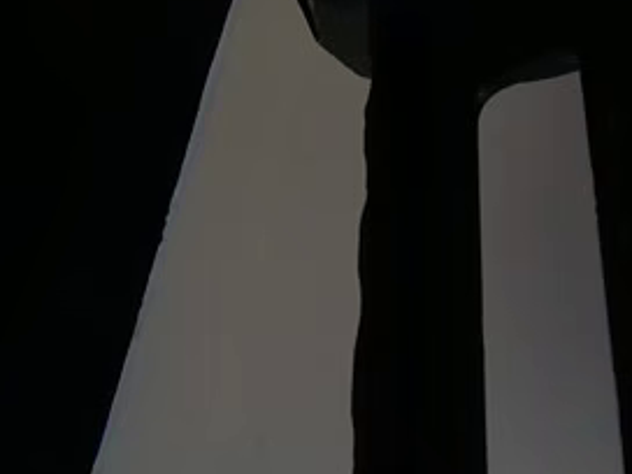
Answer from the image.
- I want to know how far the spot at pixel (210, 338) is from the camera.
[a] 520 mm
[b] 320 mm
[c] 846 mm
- [b]
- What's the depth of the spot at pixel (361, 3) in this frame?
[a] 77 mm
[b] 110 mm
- [a]
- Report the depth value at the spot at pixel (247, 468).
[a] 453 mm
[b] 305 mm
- [b]
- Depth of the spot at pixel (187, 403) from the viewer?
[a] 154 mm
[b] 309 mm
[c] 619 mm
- [b]
